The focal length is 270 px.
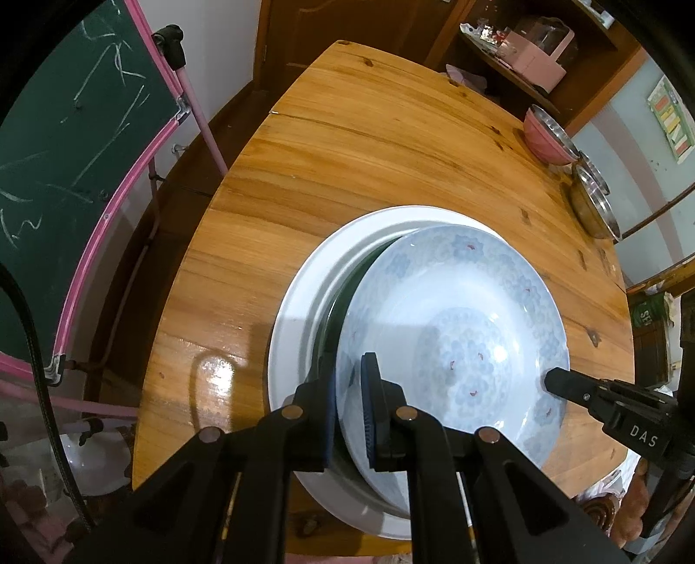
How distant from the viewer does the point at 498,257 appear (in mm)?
162

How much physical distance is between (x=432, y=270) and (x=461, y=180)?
13.9 centimetres

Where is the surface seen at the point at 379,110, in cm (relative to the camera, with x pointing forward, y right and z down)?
(24.3, 3.8, -20.2)

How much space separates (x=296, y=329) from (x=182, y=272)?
84 millimetres

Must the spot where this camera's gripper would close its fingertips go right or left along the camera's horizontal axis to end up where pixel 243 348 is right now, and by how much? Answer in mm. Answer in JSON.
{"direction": "left", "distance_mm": 57}

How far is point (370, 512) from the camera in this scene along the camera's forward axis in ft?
0.355

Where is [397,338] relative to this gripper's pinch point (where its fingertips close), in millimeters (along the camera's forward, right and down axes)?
(16, 29, -10)

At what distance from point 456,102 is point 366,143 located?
0.243 metres

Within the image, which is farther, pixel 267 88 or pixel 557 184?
pixel 267 88

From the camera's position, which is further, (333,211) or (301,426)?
(333,211)

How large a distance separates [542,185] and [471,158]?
0.515 ft

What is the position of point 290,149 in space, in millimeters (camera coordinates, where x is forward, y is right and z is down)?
(194, -45, -119)

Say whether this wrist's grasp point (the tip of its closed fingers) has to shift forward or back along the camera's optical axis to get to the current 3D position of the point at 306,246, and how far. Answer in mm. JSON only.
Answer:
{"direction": "forward", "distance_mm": 38}

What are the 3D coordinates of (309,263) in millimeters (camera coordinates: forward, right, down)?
(145, -20, -16)

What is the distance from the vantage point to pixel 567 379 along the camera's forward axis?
134 mm

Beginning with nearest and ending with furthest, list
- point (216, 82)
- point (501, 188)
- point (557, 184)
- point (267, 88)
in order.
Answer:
point (501, 188)
point (557, 184)
point (216, 82)
point (267, 88)

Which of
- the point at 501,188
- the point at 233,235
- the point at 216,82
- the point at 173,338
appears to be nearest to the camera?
the point at 173,338

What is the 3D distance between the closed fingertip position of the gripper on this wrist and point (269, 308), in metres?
0.055

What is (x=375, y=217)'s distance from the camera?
0.541 feet

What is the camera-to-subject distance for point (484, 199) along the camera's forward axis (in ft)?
0.764

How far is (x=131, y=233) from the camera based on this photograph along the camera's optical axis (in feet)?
2.190

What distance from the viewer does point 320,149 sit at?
0.201m

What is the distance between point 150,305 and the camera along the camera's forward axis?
70.9 centimetres

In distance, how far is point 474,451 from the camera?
6.1cm

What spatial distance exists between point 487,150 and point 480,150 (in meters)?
0.017

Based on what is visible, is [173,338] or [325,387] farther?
[173,338]

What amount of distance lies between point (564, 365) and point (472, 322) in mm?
89
